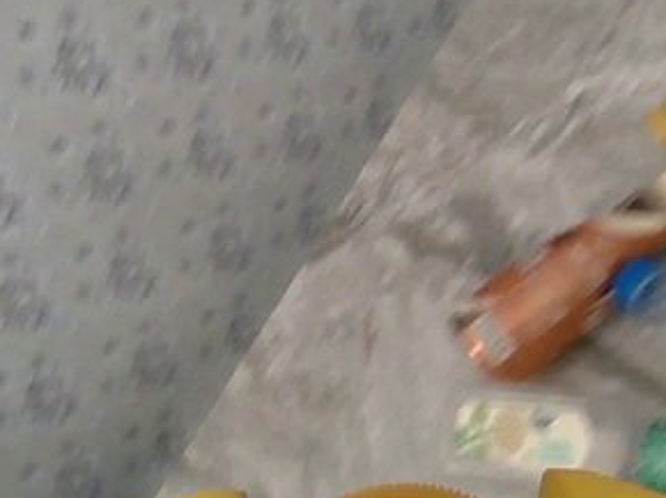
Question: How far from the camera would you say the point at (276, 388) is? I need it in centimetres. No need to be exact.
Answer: 70

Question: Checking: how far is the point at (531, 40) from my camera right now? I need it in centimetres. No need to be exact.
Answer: 68

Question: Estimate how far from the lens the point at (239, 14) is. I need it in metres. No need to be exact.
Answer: 0.71

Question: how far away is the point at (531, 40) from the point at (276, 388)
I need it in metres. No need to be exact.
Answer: 0.34

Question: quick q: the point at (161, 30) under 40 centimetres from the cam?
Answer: Nope

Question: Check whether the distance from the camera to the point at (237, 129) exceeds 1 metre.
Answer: Nope

